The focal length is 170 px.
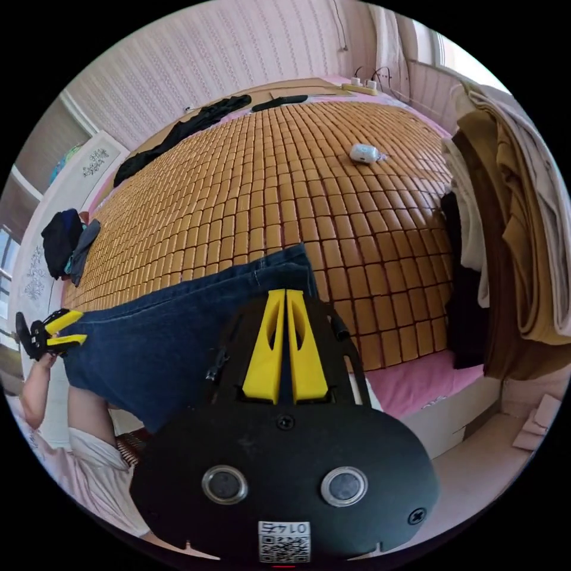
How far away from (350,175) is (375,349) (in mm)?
370

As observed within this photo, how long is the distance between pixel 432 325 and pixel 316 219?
0.282m

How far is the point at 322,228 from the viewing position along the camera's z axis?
0.953 ft

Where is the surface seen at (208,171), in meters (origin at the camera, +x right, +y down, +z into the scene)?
(-0.254, -0.394, 0.426)

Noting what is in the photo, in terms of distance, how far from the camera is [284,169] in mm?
356

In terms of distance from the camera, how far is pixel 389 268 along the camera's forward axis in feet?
0.815

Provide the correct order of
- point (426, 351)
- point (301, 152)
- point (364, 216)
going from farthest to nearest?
point (301, 152) > point (364, 216) > point (426, 351)

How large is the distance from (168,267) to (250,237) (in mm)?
219

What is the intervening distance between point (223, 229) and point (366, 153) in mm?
389

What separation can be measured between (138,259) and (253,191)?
0.405 metres

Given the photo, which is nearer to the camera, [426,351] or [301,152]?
[426,351]

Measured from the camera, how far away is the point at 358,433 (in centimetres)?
3.9

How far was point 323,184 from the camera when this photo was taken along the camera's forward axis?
320mm

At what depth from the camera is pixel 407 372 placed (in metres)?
0.205

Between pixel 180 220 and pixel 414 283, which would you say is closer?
pixel 414 283

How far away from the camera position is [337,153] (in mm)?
346

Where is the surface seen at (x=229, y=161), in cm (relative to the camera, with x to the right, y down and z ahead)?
(-18.1, -41.6, 41.9)

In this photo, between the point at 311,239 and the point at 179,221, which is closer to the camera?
the point at 311,239

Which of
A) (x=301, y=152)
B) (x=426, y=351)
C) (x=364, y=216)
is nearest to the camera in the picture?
(x=426, y=351)

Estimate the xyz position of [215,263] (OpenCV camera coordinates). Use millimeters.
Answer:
(-141, -56, 314)

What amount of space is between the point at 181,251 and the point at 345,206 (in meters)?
0.380

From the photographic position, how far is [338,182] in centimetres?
31.6

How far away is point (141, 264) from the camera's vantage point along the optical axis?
0.376 metres
